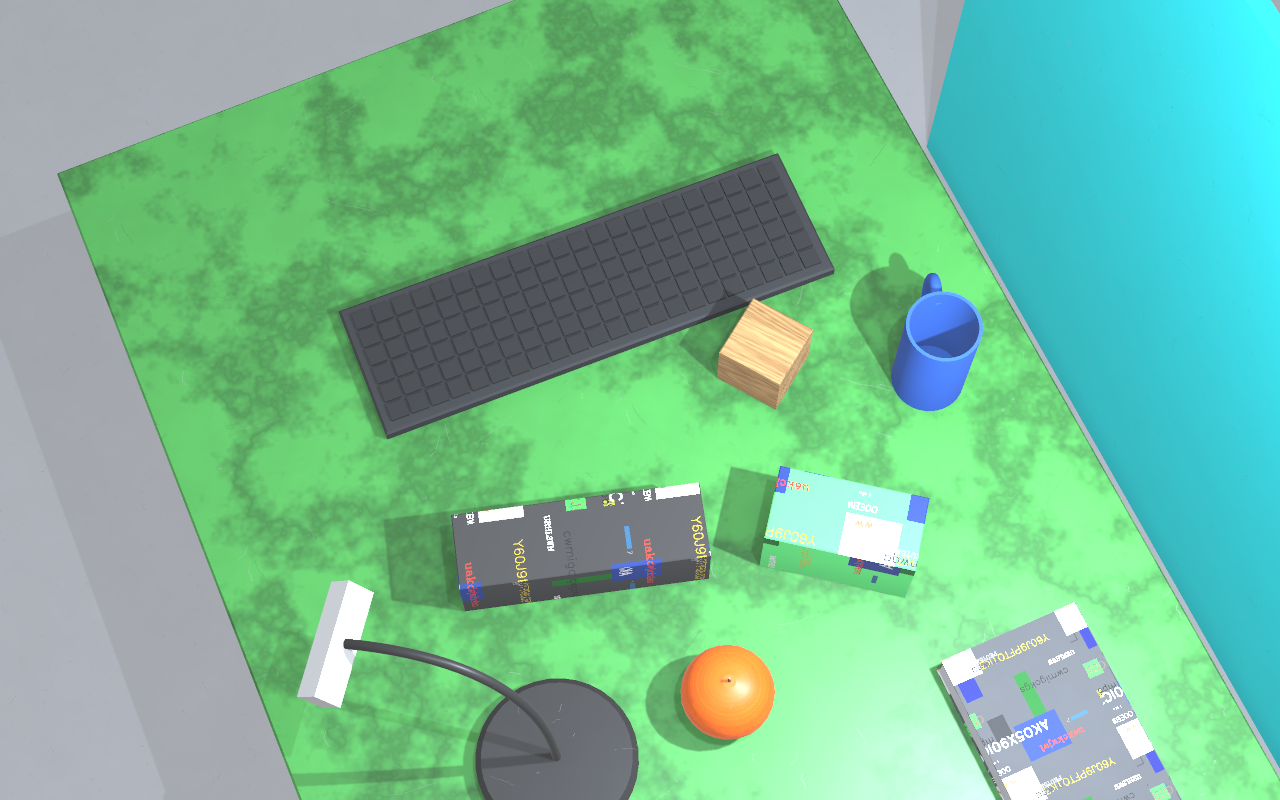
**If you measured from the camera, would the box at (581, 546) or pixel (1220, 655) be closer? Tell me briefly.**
The box at (581, 546), I think.

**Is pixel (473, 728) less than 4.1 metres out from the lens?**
Yes.

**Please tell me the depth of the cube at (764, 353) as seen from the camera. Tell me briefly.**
It's 1.82 metres away.

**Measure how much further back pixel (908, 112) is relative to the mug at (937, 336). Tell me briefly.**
0.94 metres behind.

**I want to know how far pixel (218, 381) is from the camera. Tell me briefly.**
1.87 metres or so.

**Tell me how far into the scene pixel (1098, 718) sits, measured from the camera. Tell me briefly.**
About 1.72 metres.

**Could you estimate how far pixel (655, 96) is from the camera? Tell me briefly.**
It's 1.98 metres away.

